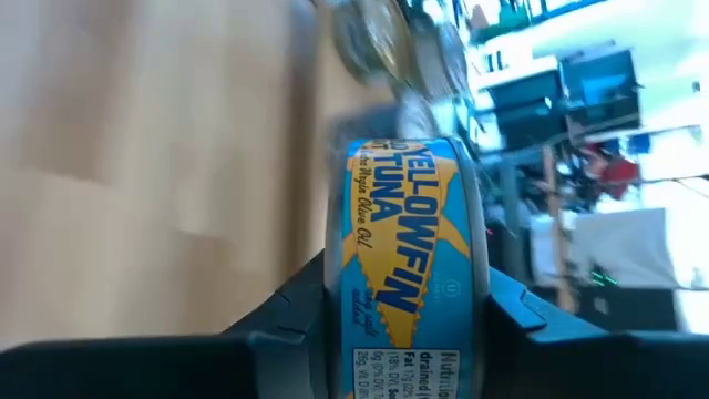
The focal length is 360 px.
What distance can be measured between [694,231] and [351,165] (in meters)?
4.245

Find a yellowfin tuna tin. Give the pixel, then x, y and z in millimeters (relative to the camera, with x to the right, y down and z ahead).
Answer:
[404,266], at (9, 13, 74)

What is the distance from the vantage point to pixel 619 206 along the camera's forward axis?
3525mm

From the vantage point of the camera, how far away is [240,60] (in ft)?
0.907

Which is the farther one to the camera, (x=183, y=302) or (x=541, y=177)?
(x=541, y=177)

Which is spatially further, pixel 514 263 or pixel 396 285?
pixel 514 263

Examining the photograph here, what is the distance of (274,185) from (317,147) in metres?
0.048

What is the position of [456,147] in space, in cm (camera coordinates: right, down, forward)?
(2.3, -1.3, 8.8)

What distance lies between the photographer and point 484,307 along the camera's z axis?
0.241 feet

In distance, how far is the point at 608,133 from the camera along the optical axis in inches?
122.70

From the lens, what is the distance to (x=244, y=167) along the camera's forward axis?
26.6 cm

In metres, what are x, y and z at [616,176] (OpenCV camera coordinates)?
(2.333, -0.226, 3.286)

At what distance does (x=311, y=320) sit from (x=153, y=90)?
21.0 cm

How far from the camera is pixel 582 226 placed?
2948mm

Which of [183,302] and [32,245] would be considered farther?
[183,302]

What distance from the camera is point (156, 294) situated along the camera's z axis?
0.202m

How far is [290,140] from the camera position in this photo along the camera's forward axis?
0.314 metres

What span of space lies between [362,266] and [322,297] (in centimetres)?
1.0
